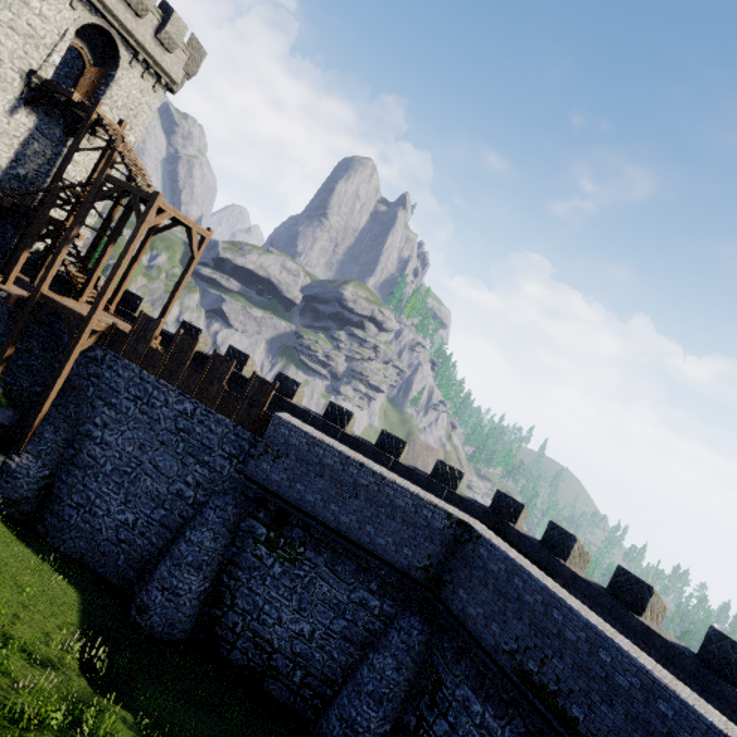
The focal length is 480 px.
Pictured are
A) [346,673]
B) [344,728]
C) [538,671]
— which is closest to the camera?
[538,671]

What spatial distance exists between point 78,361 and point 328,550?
13682 mm

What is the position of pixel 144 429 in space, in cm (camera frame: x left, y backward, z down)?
(926, -2047, 249)

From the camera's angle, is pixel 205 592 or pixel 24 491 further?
pixel 24 491

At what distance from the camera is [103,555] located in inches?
798

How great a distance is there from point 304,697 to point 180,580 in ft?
20.0

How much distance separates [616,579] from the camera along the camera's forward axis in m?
16.1

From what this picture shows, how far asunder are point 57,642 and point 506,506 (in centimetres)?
1635

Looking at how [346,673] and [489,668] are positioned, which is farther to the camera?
[346,673]

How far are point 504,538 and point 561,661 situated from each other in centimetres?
737

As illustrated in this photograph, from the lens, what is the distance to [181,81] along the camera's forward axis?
29.7 meters

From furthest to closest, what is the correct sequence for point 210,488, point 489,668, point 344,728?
point 210,488 → point 344,728 → point 489,668

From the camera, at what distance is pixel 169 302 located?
23945mm

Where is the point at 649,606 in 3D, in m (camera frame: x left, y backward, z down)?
(-8.99, -15.19, 7.54)

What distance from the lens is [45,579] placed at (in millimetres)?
16908

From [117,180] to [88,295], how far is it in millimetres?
6006

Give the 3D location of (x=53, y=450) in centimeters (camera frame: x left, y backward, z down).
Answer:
(1303, -2067, 335)

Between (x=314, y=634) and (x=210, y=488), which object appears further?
(x=210, y=488)

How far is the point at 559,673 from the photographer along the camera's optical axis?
12.4 m

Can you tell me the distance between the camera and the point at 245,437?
63.7 feet

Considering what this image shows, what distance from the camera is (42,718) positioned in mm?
11811

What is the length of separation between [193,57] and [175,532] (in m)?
27.8

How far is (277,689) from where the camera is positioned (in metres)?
18.1
